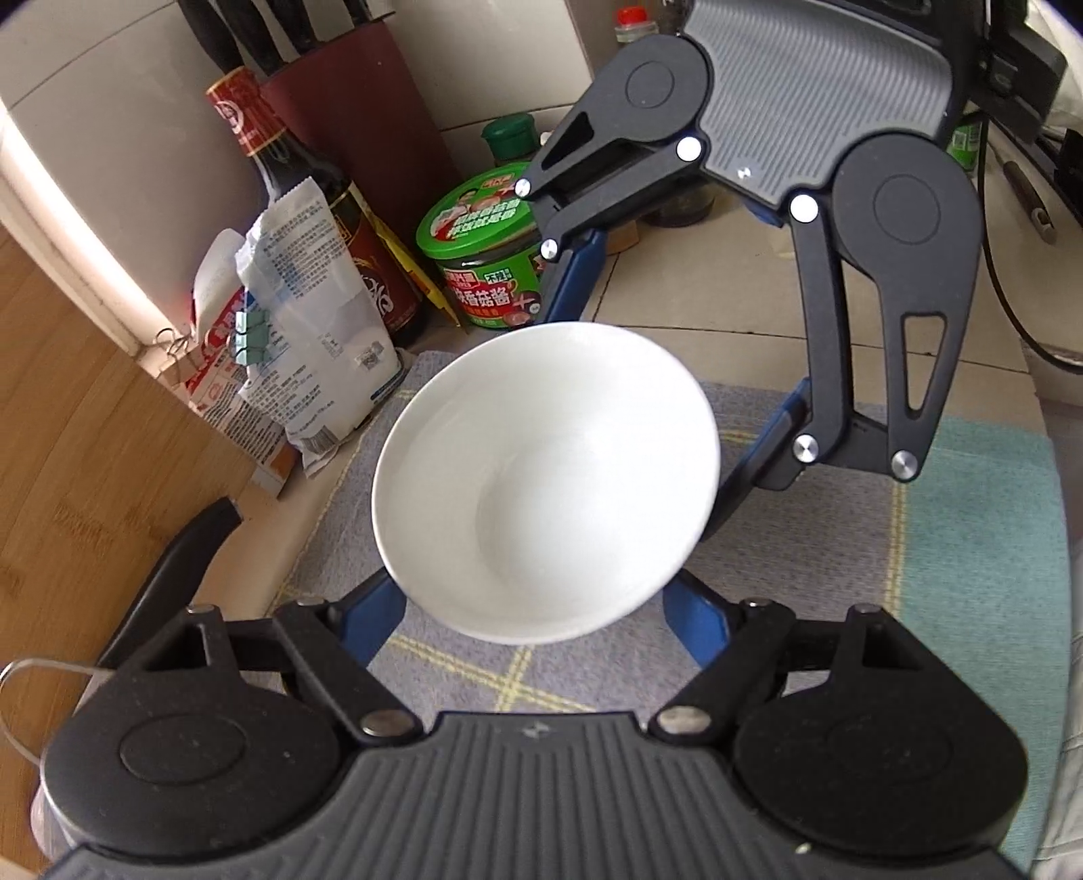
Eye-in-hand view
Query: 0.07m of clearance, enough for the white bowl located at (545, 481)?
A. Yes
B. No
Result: B. No
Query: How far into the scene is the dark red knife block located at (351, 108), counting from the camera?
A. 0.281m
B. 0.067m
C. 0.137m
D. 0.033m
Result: A. 0.281m
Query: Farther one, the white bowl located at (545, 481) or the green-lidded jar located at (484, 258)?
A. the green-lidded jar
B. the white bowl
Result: A. the green-lidded jar
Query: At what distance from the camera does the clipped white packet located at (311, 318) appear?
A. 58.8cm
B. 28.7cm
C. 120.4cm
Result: B. 28.7cm
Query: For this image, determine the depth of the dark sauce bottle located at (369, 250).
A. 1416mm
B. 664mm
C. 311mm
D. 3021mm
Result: C. 311mm
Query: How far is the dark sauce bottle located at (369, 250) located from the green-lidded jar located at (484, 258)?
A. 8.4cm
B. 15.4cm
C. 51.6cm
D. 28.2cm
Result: A. 8.4cm
